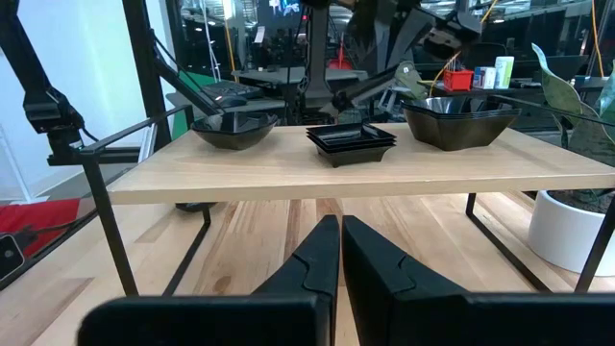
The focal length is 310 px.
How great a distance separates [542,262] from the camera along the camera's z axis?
1.196ft

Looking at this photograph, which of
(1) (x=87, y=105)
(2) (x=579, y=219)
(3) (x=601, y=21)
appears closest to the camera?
(2) (x=579, y=219)

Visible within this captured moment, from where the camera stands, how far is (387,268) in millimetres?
67

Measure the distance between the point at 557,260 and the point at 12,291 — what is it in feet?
2.079

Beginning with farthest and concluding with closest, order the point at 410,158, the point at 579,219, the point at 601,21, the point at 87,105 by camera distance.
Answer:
the point at 601,21
the point at 87,105
the point at 579,219
the point at 410,158

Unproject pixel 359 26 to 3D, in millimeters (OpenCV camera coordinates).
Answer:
(50, -146, 307)

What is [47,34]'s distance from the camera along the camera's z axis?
7.291ft

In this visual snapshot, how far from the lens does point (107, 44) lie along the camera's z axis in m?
2.660

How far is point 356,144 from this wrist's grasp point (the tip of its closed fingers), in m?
0.170

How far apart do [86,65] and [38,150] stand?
0.796 m

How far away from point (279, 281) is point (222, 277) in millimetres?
341

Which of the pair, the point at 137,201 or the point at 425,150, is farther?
the point at 425,150

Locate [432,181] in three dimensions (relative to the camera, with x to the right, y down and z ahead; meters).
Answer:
(0.094, 0.005, 0.236)

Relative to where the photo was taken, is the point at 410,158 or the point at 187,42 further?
the point at 187,42

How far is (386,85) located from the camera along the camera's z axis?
30.2 centimetres

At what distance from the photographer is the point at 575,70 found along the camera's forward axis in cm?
319.4

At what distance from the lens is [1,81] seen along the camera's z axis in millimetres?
1905

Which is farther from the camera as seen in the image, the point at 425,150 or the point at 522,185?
the point at 425,150

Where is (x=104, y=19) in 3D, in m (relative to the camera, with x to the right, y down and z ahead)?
(-1.740, -1.313, 2.617)

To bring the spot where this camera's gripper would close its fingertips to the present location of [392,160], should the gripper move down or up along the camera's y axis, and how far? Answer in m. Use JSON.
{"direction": "up", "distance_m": 0.030}

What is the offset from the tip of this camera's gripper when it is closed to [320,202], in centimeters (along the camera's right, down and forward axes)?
(0.9, 3.0, 42.9)

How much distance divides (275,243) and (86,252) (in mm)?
264

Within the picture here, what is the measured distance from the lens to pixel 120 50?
9.029 feet

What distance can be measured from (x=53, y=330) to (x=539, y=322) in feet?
1.362

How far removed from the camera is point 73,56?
242.9cm

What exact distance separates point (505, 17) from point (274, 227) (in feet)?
12.202

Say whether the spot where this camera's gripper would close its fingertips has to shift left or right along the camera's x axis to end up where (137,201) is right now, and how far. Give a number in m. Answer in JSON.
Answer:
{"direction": "left", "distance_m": 0.143}
